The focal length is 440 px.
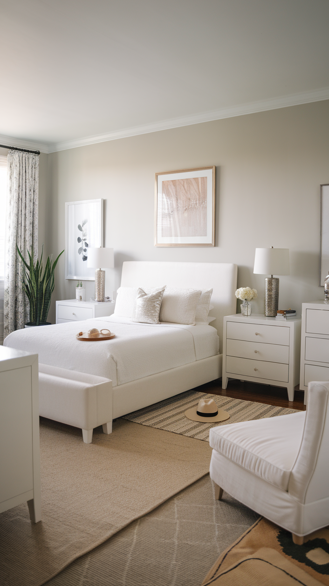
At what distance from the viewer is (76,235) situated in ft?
19.3

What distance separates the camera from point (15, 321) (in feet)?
18.6

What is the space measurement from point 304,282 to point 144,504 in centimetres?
264

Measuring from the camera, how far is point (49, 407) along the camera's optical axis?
3.00 metres

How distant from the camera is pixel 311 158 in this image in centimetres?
395

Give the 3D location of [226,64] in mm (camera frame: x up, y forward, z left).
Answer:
(1763, 3358, -476)

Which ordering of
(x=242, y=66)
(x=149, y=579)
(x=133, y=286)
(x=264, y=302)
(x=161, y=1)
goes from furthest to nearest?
(x=133, y=286)
(x=264, y=302)
(x=242, y=66)
(x=161, y=1)
(x=149, y=579)

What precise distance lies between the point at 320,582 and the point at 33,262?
17.0 feet

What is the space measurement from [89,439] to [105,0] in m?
2.67

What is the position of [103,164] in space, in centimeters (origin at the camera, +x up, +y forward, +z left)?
(163, 551, 77)

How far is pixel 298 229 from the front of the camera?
405cm

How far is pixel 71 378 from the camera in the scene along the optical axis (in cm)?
299

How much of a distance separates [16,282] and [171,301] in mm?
2435

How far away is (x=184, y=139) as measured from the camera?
477cm

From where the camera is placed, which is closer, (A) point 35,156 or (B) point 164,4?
(B) point 164,4

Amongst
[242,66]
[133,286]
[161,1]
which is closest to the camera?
[161,1]

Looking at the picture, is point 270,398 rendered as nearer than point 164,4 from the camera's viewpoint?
No

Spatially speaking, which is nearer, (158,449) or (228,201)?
(158,449)

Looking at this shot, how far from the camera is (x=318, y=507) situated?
1715mm

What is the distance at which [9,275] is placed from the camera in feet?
18.2

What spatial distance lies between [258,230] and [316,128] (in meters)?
1.04

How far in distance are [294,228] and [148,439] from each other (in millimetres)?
2372

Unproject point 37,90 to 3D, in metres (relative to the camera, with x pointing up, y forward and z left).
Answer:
(1.85, 3.97, 1.15)
